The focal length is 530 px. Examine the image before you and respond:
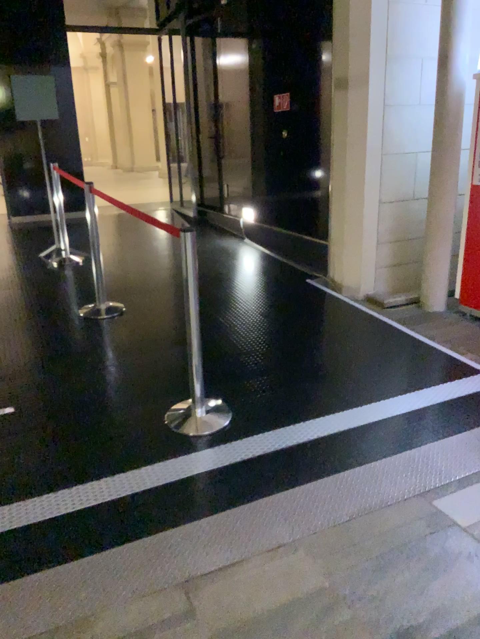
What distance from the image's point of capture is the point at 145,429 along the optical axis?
2721mm

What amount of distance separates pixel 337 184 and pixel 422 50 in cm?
128

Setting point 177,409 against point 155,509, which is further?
point 177,409

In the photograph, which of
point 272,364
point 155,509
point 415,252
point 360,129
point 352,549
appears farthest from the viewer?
point 415,252

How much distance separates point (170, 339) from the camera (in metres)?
3.69

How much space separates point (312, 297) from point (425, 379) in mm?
1527

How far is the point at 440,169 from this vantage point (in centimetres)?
414

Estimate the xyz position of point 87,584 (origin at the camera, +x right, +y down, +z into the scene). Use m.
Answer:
(-0.52, 0.93, 1.83)

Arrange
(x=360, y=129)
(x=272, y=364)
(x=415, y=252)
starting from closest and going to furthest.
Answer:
1. (x=272, y=364)
2. (x=360, y=129)
3. (x=415, y=252)

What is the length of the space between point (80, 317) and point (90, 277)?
0.33m

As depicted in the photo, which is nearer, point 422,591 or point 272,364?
point 422,591

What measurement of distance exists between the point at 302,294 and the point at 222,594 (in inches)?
121

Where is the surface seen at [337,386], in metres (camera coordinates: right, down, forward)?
(0.58, 0.44, 3.13)

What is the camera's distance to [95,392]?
3.07 metres

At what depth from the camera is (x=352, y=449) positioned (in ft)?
8.40

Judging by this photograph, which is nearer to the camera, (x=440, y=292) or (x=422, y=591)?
(x=422, y=591)

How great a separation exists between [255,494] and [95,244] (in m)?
2.51

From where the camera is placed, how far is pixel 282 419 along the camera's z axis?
2811 millimetres

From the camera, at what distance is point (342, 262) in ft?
15.8

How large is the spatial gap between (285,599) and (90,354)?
219 cm

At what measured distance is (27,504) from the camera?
2.19m

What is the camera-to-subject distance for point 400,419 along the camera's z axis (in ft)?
9.19

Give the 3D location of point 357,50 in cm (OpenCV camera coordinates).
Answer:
(94, -208, 424)
